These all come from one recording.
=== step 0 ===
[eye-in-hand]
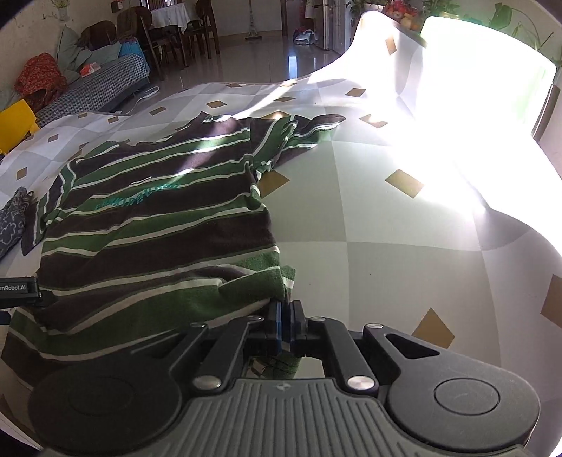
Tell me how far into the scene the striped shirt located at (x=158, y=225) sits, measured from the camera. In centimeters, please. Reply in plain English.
It's about 26.3 cm away.

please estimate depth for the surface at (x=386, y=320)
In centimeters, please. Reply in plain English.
19.5 cm or so.

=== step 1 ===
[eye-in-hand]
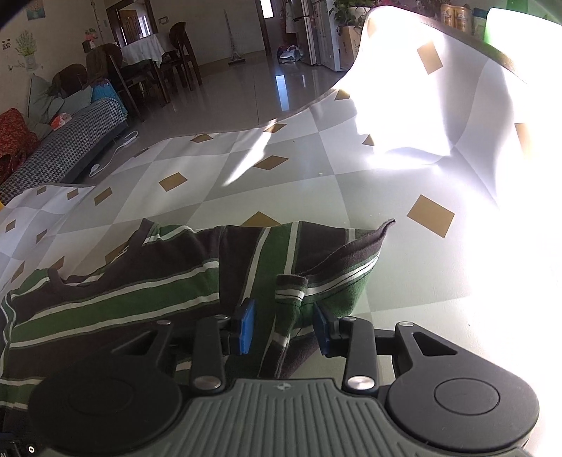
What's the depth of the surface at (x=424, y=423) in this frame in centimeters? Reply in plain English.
It's 4.0 cm away.

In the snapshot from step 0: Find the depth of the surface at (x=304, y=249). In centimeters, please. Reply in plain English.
I'd say 24.0 cm.

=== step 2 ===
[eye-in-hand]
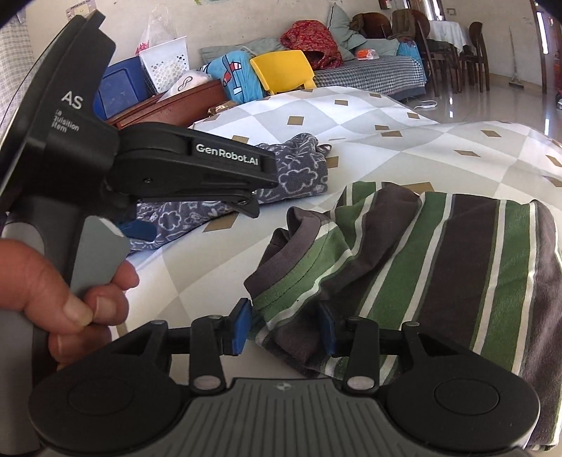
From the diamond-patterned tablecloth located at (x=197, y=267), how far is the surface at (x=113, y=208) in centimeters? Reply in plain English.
Estimated: 18.0 cm.

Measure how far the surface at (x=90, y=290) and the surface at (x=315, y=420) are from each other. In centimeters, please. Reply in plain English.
approx 10.7 cm

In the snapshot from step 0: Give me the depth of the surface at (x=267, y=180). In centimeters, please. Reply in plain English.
Looks like 30.7 cm.

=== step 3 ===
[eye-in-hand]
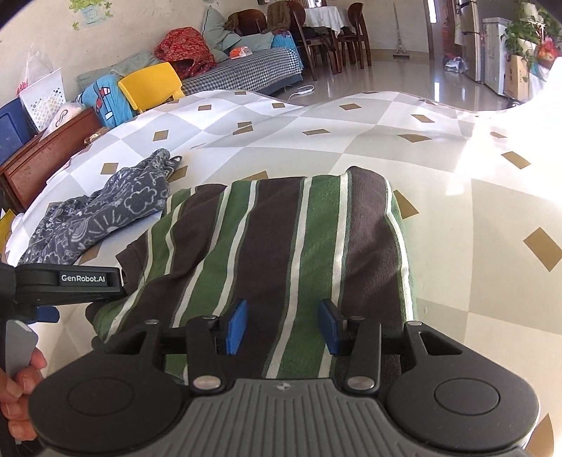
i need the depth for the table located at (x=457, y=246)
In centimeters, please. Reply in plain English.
Somewhere near 19.1 cm.

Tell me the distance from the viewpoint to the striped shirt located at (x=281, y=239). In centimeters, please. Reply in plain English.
18.9 cm, roughly.

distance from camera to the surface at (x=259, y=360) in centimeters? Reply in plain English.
The depth is 14.6 cm.

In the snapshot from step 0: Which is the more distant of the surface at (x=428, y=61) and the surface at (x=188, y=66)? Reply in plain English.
My answer is the surface at (x=188, y=66).

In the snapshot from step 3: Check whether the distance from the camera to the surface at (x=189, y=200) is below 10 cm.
No

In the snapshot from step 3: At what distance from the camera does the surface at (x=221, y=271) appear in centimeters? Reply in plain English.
19.5 cm or so.

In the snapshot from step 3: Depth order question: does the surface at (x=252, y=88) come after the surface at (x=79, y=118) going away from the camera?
Yes

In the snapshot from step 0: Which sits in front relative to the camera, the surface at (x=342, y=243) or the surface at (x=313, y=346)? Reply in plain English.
The surface at (x=313, y=346), by the look of it.

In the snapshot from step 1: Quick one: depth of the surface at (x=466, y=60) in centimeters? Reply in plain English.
The surface at (x=466, y=60) sits about 18.5 cm away.

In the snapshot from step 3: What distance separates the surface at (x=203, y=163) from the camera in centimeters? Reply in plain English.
Approximately 41.8 cm.

